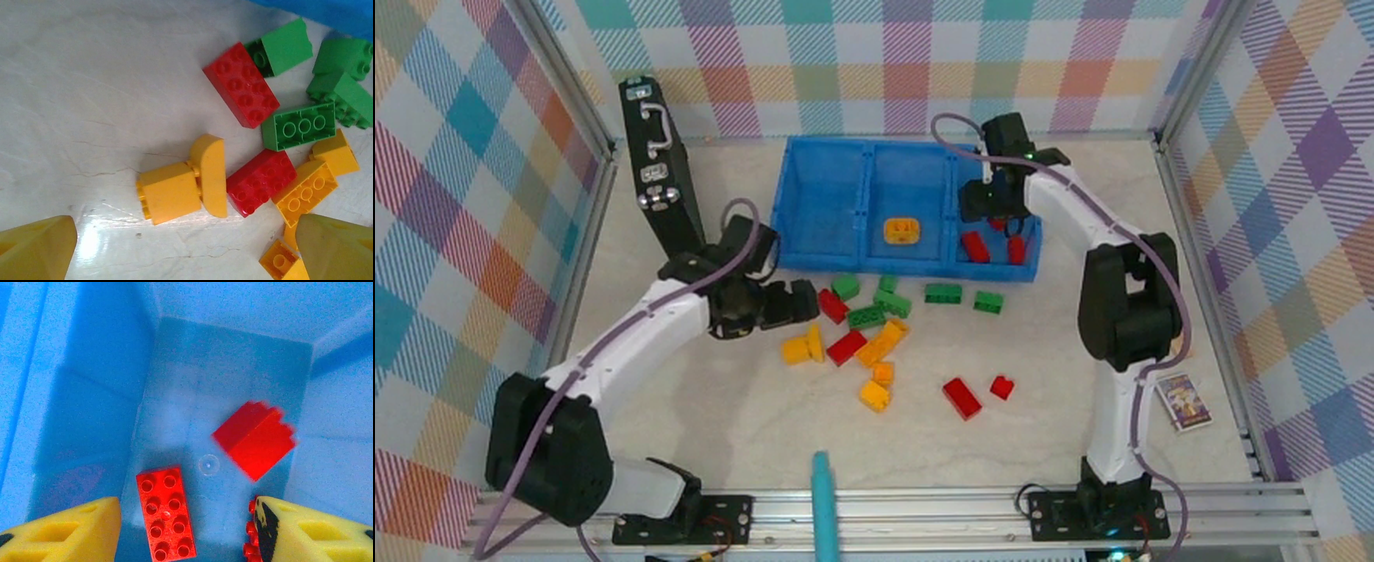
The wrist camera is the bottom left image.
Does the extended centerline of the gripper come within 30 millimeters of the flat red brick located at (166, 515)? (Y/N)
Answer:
N
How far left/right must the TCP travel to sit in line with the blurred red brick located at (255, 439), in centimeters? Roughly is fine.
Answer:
right by 4 centimeters
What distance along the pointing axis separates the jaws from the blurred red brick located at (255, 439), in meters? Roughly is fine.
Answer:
approximately 0.04 meters
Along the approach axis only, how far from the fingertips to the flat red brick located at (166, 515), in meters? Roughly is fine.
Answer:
approximately 0.05 meters
